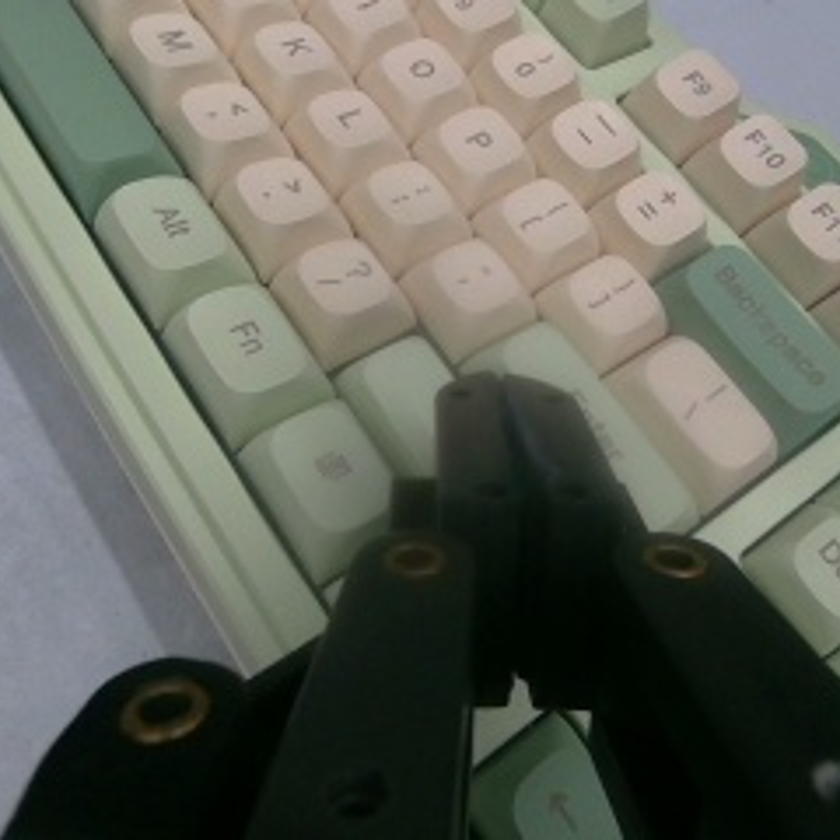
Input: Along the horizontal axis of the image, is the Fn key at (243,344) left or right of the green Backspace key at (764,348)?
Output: left
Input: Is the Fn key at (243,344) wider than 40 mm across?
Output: nope
